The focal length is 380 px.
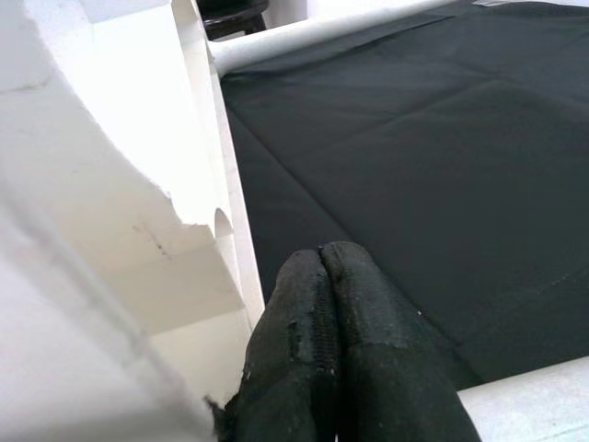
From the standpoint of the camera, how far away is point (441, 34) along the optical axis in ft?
2.77

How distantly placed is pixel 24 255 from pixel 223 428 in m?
0.05

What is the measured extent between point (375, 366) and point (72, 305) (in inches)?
2.32

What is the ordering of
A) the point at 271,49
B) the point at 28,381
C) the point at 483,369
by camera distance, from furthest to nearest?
the point at 271,49 > the point at 483,369 > the point at 28,381

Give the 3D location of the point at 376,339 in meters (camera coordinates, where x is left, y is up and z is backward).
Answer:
(-0.013, -0.020, -0.062)

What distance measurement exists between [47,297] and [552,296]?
30.3 cm

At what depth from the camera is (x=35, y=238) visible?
0.244 feet

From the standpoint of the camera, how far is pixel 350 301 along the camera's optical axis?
0.07 m

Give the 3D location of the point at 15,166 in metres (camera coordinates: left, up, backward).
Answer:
(0.072, 0.014, -0.095)

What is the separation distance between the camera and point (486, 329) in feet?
0.84

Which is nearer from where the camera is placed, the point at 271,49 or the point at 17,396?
the point at 17,396

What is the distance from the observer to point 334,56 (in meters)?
0.83

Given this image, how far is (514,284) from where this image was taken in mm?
279

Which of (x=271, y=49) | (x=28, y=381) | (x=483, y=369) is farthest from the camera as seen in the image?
(x=271, y=49)

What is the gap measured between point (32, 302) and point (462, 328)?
256 millimetres

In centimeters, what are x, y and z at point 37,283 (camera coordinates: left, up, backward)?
(4.7, -1.1, -6.7)

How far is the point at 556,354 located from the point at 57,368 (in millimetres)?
269

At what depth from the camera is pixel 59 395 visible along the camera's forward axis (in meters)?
0.06

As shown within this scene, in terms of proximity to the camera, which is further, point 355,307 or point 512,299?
point 512,299

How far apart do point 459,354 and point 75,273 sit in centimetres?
23.9

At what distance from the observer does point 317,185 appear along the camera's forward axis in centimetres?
46.5

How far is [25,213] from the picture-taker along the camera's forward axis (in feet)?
0.27
